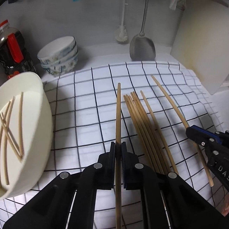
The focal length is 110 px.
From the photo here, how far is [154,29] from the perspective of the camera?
30.4 cm

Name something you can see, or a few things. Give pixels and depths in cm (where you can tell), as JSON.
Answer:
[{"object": "white board", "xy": [204, 44]}, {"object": "dark sauce bottle", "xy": [12, 52]}, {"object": "brush", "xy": [121, 33], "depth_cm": 29.3}, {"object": "metal spatula", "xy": [142, 47], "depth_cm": 27.9}, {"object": "cream oval dish", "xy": [35, 123], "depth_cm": 11.1}]

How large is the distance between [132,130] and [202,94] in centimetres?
28.2

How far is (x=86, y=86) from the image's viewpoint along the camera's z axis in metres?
0.25

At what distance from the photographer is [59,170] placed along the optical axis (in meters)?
0.15

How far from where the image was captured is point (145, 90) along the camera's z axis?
0.26 metres

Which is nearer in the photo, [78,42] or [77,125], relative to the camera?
[77,125]

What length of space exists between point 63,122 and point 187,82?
0.37 metres

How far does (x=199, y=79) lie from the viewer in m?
0.30

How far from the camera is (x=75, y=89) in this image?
0.809 ft

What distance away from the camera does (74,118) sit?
0.689 feet

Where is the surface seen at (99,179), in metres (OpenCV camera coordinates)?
(-0.011, 0.047, 0.068)

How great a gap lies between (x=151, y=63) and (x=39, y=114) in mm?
306

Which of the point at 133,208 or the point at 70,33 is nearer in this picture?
the point at 133,208

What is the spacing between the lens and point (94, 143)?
184mm

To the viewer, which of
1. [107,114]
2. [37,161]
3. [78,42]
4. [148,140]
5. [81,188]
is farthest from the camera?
[78,42]

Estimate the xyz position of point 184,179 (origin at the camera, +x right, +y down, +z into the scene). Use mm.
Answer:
(129, 119, 142)

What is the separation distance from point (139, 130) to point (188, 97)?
0.18 metres
